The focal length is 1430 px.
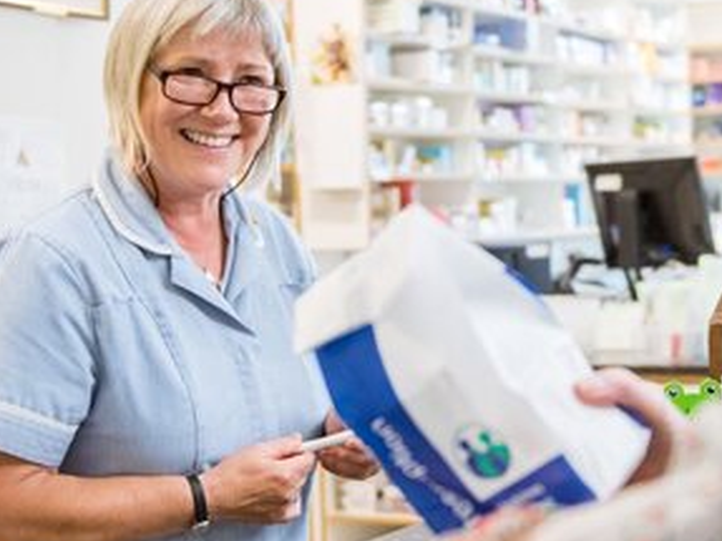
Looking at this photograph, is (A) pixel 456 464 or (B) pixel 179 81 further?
(B) pixel 179 81

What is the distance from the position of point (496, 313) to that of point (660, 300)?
8.63ft

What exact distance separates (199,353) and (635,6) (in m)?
9.05

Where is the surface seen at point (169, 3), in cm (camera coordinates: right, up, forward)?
(-28, 39, 210)

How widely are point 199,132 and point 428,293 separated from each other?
119 centimetres

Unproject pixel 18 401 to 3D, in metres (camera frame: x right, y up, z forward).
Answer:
(-0.43, -0.16, 1.84)

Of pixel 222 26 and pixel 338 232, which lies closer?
pixel 222 26

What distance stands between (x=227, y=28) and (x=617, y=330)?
70.4 inches

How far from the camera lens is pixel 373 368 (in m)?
1.01

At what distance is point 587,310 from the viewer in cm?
374

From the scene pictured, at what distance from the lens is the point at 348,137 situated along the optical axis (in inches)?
270

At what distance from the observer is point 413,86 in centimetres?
731

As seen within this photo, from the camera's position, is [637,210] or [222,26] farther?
[637,210]

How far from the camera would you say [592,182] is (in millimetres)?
5492

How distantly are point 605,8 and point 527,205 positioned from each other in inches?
69.9

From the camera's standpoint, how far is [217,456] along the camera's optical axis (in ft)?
6.49

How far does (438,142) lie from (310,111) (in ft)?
3.96

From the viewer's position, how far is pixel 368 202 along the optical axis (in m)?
6.89

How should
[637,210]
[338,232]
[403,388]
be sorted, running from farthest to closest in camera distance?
[338,232] > [637,210] > [403,388]

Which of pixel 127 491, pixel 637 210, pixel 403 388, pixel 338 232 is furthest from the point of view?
pixel 338 232

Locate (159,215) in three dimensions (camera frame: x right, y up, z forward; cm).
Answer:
(-29, 8, 212)

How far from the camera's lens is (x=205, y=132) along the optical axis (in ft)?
6.96

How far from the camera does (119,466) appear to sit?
1932 mm
